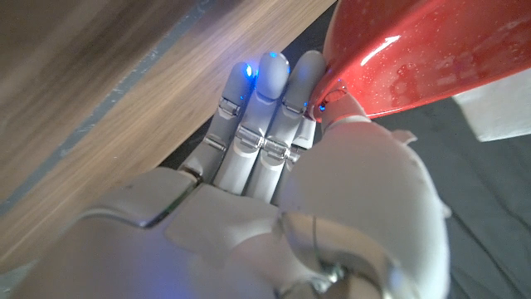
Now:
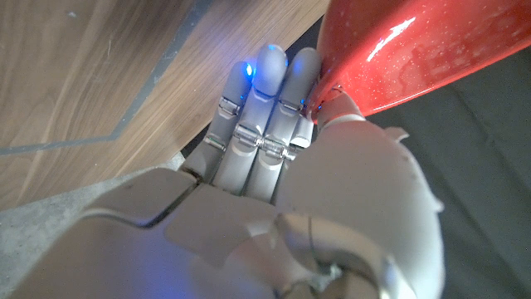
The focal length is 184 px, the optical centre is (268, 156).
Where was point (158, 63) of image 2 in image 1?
[70, 136]
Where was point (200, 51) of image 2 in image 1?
[122, 122]
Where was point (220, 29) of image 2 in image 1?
[144, 103]
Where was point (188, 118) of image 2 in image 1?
[106, 186]
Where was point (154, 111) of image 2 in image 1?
[58, 185]
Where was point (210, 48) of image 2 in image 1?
[134, 119]
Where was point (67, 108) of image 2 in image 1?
out of view
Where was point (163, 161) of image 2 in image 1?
hidden
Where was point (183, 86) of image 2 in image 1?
[101, 155]
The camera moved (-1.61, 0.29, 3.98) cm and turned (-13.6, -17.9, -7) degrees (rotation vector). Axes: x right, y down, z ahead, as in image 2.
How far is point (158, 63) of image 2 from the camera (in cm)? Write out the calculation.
Same point in image 1: (70, 136)
Lens distortion: small, but non-square pixels can throw off triangulation
Depth by eye ≈ 25.5 cm
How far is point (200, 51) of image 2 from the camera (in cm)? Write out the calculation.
Same point in image 1: (122, 122)
Lens distortion: small, but non-square pixels can throw off triangulation
Depth by eye ≈ 28.0 cm
